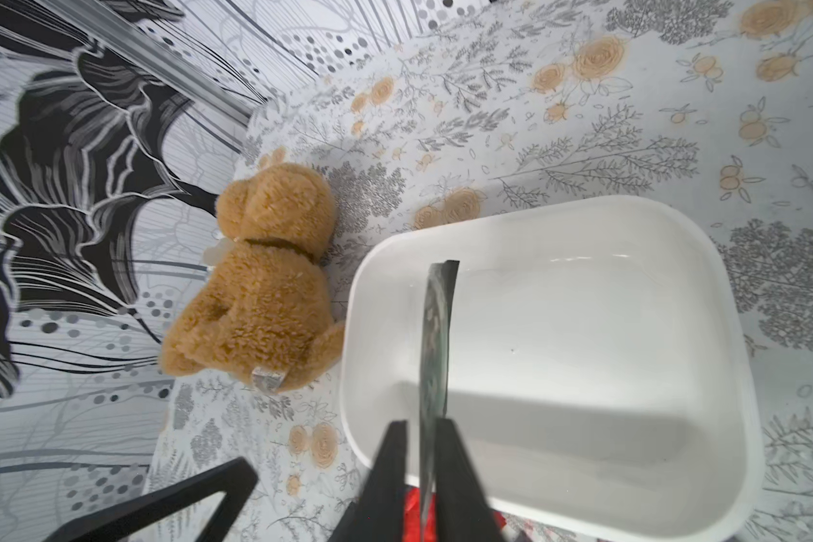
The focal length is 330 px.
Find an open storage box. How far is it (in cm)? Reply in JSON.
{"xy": [587, 344], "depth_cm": 22.8}
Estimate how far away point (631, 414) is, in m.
0.21
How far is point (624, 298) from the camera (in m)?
0.22
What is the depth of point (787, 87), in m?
0.21
